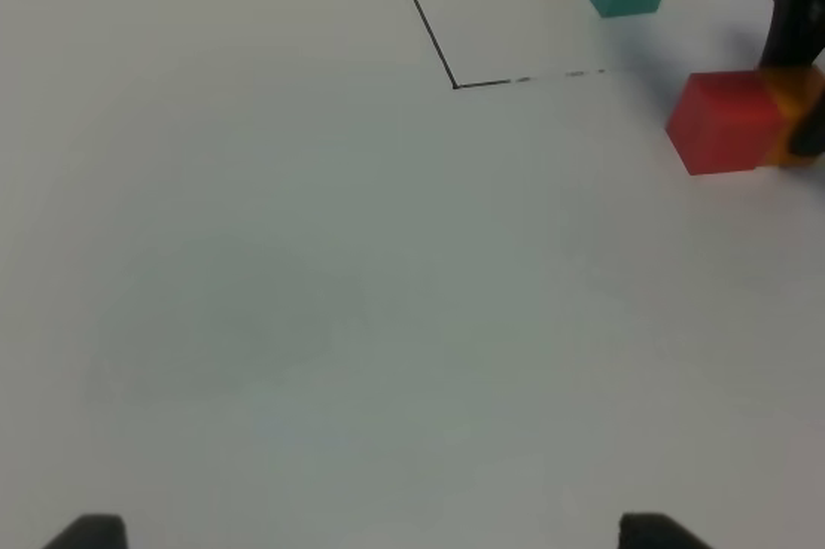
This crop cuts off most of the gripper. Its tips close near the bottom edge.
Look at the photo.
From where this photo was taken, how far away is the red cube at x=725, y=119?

46.8 cm

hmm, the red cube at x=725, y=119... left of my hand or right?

Right

